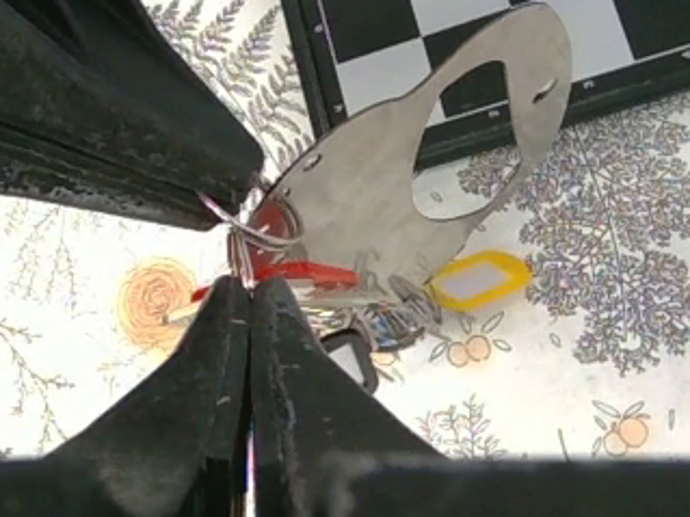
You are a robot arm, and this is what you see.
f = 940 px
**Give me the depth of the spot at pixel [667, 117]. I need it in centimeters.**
Depth: 36.2 centimeters.

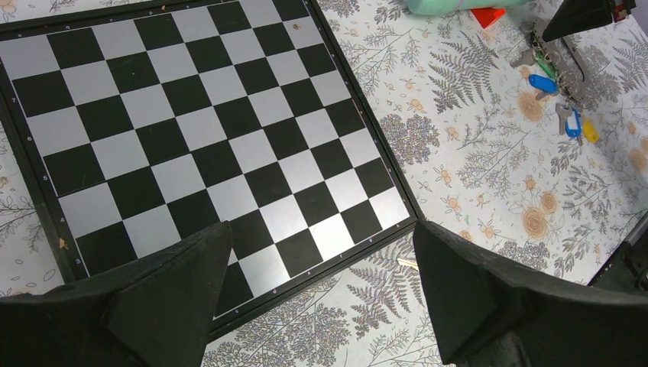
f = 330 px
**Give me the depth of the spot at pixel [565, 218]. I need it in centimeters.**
Depth: 44.7 centimeters.

